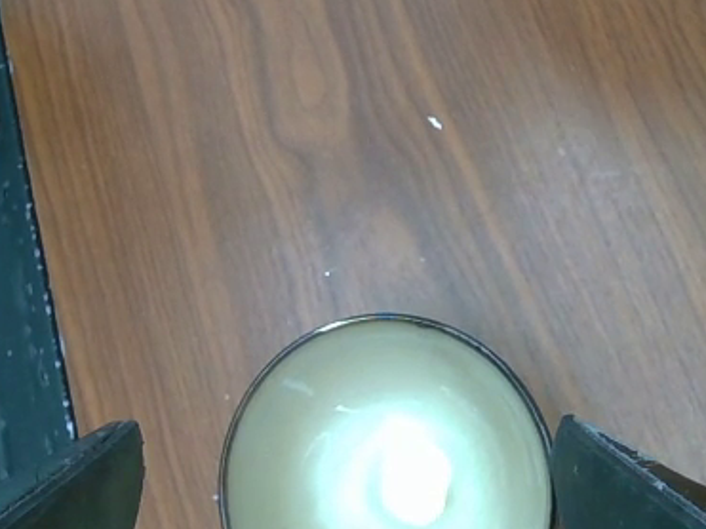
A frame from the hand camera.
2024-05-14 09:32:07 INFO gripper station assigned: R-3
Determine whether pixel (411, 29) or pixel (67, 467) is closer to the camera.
pixel (67, 467)

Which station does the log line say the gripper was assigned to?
The gripper was assigned to station R-3.

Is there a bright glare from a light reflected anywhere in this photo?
Yes, a strong white glare is reflected near the bottom of the picture.

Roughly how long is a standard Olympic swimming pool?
A standard Olympic swimming pool is 50 metres long.

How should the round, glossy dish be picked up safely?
Grip it gently but securely by its rim and keep it level, since it may be slippery or breakable.

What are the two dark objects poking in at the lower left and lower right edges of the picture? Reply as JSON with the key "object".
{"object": "gripper fingers"}

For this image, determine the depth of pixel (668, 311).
about 31.3 centimeters

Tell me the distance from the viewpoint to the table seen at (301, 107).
about 39.3 centimeters

